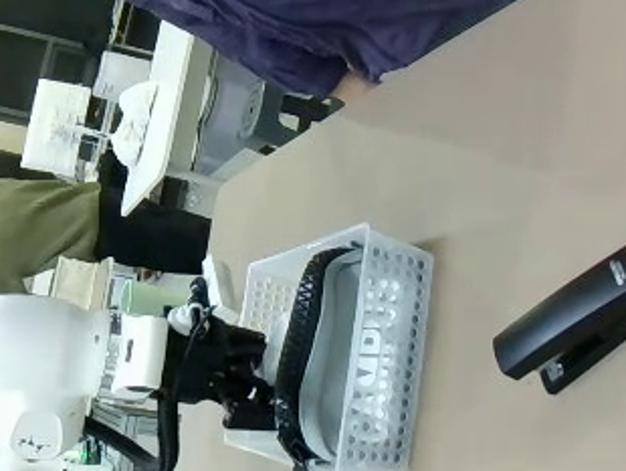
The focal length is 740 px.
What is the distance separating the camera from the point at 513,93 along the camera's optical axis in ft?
2.041

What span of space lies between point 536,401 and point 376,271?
17.5 cm

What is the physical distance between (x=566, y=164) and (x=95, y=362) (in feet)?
1.302

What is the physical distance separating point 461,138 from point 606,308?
34.2 cm

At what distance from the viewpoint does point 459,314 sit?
25.55 inches

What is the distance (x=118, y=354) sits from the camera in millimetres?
569

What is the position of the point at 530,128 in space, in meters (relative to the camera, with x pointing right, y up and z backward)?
(0.181, 0.091, -0.594)

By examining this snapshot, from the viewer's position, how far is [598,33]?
1.685 ft

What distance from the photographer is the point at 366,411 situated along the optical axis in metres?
0.596

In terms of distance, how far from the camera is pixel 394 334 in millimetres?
613

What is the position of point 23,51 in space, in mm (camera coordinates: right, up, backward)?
(-2150, 1438, -5177)

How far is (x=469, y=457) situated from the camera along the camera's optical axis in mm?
584

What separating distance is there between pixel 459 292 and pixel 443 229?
0.257ft

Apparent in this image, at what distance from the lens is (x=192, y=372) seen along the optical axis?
0.586 meters

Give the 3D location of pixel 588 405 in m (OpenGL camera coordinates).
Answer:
(0.189, -0.110, -0.468)

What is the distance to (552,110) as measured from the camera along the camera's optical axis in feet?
1.857

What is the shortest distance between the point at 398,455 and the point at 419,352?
0.297 ft

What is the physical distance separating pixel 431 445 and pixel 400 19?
1.387ft
